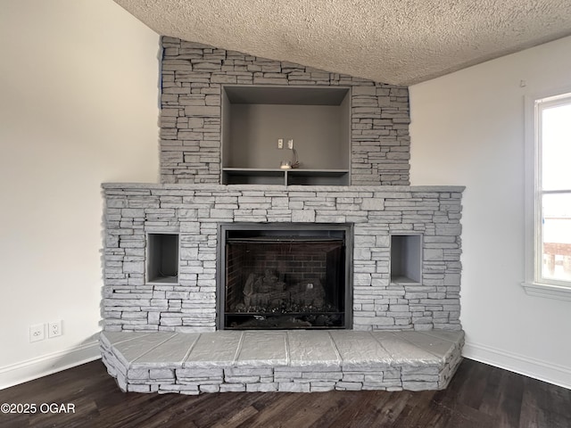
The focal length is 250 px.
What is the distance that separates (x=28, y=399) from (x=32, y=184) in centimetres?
138

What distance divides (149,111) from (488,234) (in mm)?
3143

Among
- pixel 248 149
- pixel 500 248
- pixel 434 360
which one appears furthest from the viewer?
pixel 248 149

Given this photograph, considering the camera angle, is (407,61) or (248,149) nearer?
(407,61)

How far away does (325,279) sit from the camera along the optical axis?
7.35 feet

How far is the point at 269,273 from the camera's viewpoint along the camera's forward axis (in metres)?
2.24

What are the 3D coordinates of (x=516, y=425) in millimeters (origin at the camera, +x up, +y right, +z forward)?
(-1202, 1308, 1406)

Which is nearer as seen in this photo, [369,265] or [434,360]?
[434,360]

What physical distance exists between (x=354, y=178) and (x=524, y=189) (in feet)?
4.14

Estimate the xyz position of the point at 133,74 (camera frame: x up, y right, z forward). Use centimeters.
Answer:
(123, -135, 219)

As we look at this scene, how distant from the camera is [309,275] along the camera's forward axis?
2.24 m

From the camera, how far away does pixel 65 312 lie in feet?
6.13

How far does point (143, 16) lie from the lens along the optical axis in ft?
6.80

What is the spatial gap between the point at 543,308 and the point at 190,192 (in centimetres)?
285

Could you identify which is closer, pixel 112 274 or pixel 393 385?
pixel 393 385

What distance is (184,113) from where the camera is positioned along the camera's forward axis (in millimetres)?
2320

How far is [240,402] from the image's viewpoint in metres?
1.55

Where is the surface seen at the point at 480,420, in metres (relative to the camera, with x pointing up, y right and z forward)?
(-1.19, 1.13, 1.43)

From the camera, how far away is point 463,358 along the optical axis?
2.07m

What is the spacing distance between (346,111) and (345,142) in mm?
305

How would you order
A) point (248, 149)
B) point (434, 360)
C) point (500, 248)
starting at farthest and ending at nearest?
point (248, 149), point (500, 248), point (434, 360)

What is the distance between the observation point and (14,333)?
5.48 ft

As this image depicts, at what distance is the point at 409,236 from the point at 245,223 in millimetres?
1562
